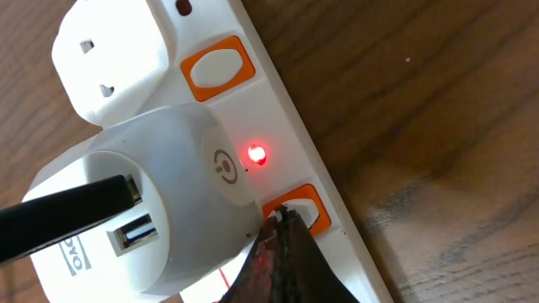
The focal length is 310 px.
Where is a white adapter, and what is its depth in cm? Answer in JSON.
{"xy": [143, 255], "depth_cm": 7.7}
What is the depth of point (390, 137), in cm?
11.3
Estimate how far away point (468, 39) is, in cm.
10.3
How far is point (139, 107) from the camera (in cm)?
11.2
